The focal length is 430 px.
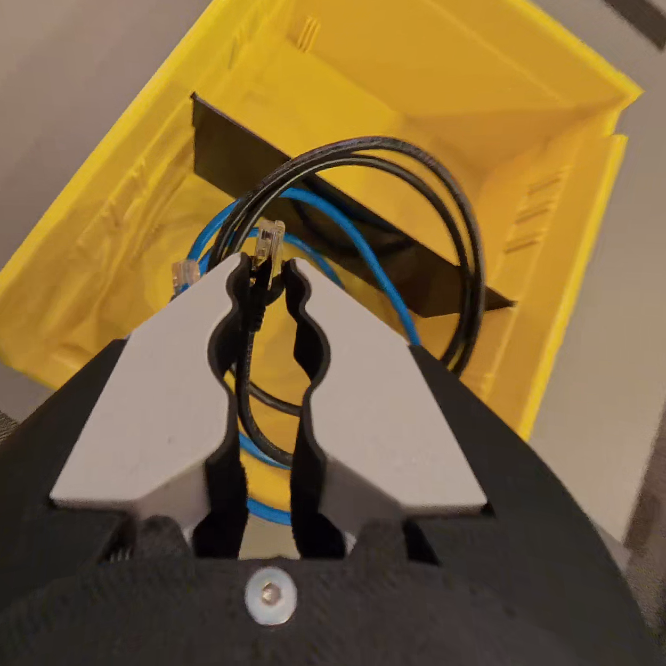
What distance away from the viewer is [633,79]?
42.6cm

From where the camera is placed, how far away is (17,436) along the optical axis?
66 mm

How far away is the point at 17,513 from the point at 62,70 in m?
0.294

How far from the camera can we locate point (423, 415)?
8.2 centimetres

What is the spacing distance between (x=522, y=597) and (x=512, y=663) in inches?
0.41

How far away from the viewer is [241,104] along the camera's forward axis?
0.275 meters

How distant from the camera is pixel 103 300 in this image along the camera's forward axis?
229mm

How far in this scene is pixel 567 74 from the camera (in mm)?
263

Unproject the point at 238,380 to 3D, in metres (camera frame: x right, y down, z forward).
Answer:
(-0.034, 0.016, 0.148)

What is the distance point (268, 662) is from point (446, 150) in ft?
1.146

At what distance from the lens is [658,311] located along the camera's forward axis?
1.301ft

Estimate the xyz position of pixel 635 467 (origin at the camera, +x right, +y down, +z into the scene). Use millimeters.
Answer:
(217, 96, 365)

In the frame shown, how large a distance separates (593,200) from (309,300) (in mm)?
199

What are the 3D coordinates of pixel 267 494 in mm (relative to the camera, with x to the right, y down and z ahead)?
(-34, 76, 209)

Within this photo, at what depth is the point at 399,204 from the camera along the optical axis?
0.314 meters

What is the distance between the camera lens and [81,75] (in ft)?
0.792
